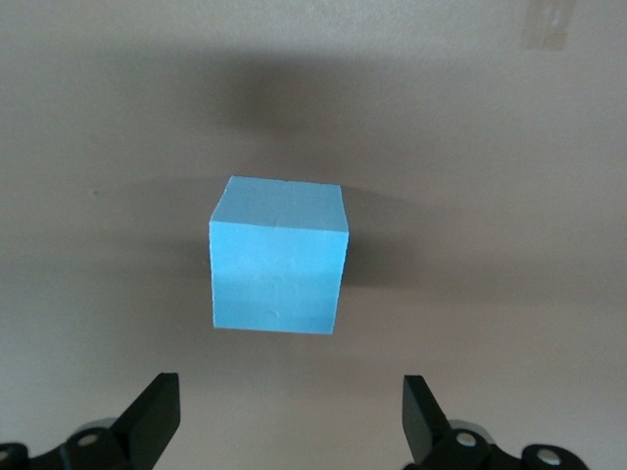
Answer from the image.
Q1. Would a 5 in slot accommodate the blue block widthwise? Reply YES or NO.
A1. YES.

Q2. i need the depth for the blue block
Roughly is fine.
A2. 7 in.

